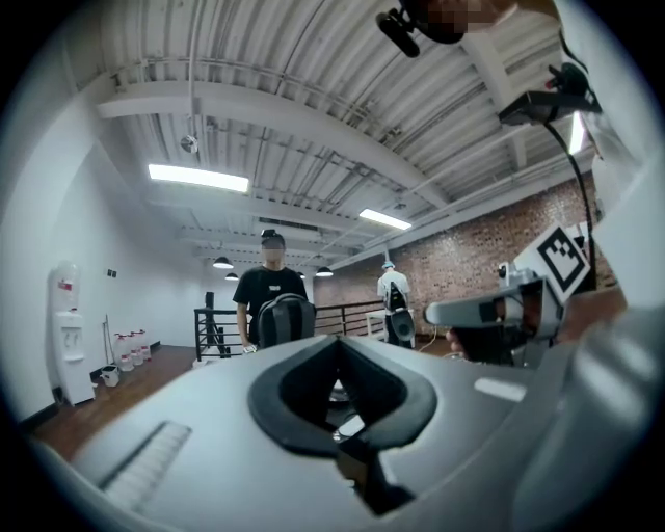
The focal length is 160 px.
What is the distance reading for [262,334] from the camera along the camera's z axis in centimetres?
64.1

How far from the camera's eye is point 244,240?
394.4 cm

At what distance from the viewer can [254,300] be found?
3.400ft

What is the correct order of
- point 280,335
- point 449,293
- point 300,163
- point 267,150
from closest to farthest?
point 280,335
point 267,150
point 300,163
point 449,293

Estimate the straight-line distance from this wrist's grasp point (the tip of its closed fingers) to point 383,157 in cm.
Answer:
202.2

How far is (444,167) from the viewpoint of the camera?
1.958 m

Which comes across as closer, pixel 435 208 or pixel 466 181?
pixel 466 181

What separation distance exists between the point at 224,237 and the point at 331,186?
3.175m

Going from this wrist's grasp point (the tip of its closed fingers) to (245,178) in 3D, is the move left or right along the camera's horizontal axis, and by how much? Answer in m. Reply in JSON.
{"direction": "left", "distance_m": 0.921}

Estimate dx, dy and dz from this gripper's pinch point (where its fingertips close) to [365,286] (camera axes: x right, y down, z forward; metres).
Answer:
(1.025, 0.788, 4.834)

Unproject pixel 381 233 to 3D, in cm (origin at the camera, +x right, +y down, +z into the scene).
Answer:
(130.4, -72.9, 405.2)

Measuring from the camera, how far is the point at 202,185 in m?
2.004

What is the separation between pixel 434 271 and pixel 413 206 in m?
1.536

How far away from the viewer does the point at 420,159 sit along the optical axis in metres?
1.874

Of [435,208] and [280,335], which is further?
[435,208]

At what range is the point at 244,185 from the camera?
1.468 m

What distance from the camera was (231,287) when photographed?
4.701 m

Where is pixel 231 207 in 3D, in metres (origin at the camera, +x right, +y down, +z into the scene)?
(-1.745, -0.908, 2.315)

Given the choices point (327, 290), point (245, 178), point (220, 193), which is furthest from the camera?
point (327, 290)

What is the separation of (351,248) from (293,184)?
10.740ft

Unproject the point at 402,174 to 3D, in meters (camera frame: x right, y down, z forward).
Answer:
(0.902, -1.126, 1.783)

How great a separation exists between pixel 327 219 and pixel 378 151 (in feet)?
6.248

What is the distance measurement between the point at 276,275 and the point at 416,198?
302.3cm

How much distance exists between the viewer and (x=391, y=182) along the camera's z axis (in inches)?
94.35

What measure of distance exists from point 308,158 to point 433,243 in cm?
312.6

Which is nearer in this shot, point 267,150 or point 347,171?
point 267,150

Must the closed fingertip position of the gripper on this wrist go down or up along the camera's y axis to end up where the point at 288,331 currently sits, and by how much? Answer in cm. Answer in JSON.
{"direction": "down", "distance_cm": 27.8}
